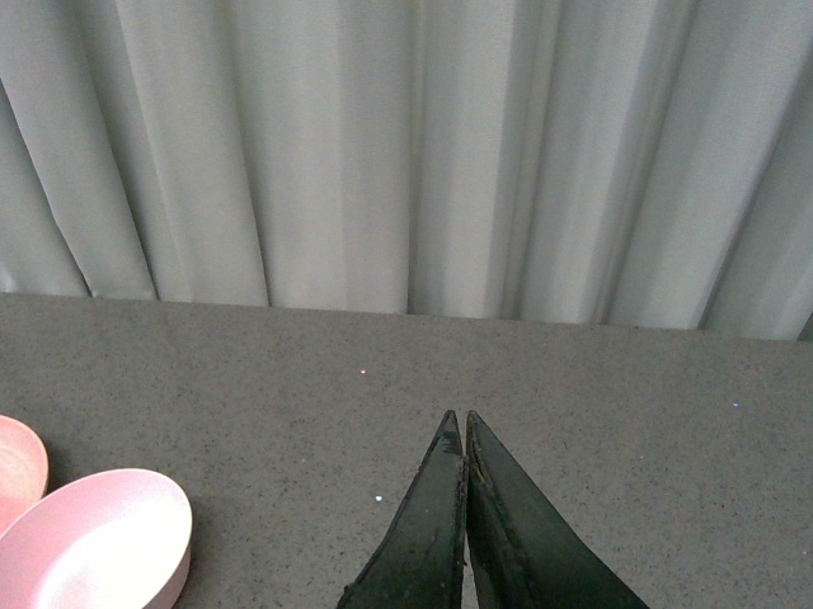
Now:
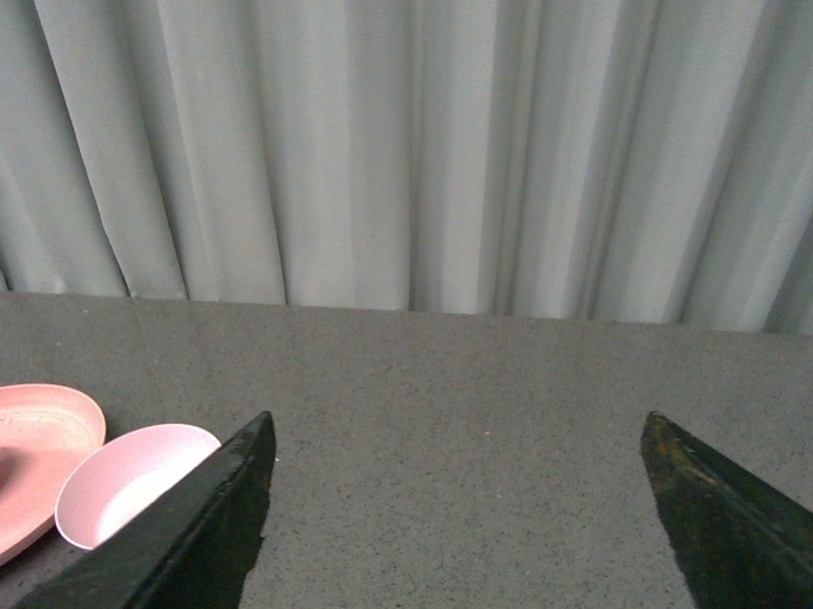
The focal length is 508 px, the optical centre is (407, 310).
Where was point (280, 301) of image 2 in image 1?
[262, 302]
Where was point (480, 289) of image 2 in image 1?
[488, 290]
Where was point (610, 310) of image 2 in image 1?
[629, 312]
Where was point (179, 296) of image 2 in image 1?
[147, 296]
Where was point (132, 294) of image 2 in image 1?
[94, 294]
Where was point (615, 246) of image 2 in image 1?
[639, 243]
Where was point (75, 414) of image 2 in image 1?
[14, 448]
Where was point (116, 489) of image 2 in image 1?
[56, 552]
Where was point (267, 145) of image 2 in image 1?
[244, 124]
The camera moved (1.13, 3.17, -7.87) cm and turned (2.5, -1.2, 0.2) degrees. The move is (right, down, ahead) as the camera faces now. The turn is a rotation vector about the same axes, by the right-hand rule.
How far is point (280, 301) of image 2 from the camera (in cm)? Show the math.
Match in image 1: (262, 302)
Lens distortion: small
Corrected for the turn = (262, 302) rotated by (-2.5, 1.2, -0.2) degrees = (273, 325)
Shift in y = 325 − 301 = 24 px
Pixels from centre = 325 − 310 = 15 px
Depth = (focal length × move down − pixels from centre × move ahead) ÷ shift = (508 × 3.17 − 15 × (-7.87)) ÷ 24 = (1610.36 − (-118.05)) ÷ 24 = 1728.41 ÷ 24 = 72.0 cm
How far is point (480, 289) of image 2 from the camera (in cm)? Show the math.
Match in image 1: (488, 290)
Lens distortion: small
Corrected for the turn = (488, 290) rotated by (-2.5, 1.2, -0.2) degrees = (499, 312)
Shift in y = 312 − 289 = 23 px
Pixels from centre = 312 − 310 = 2 px
Depth = (focal length × move down − pixels from centre × move ahead) ÷ shift = (508 × 3.17 − 2 × (-7.87)) ÷ 23 = (1610.36 − (-15.74)) ÷ 23 = 1626.1 ÷ 23 = 70.7 cm
